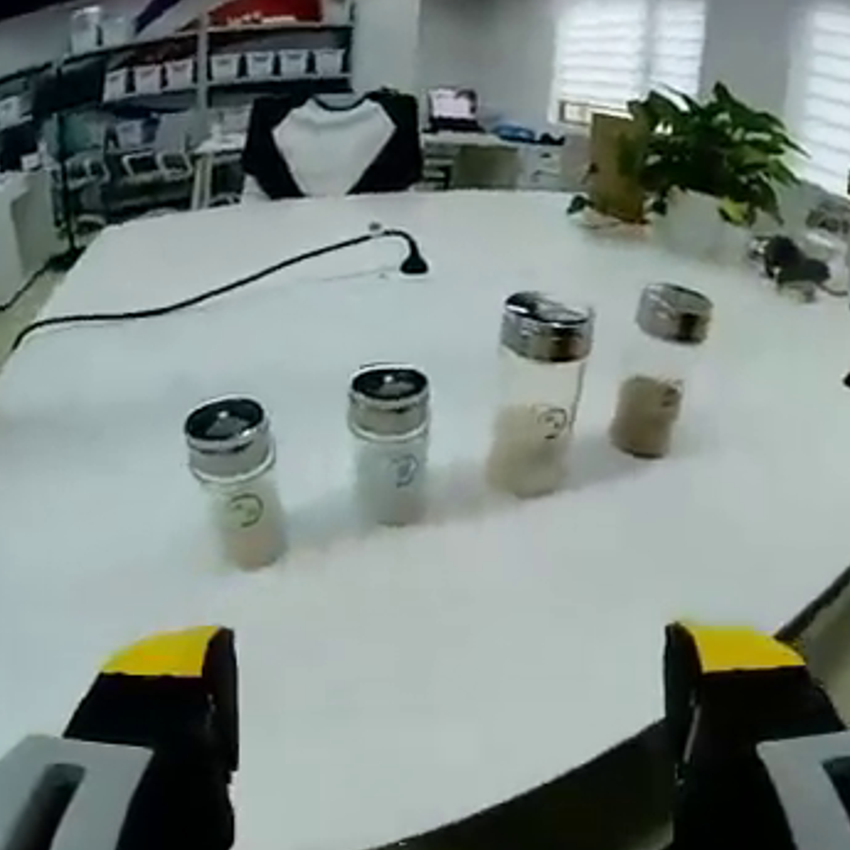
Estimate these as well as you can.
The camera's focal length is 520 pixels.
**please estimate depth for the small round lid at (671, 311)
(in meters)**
0.327 m

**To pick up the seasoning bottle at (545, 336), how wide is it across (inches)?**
1.8 in

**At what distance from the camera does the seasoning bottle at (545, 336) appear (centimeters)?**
28.1 cm

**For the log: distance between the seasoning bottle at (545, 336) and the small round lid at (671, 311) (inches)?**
4.3 in

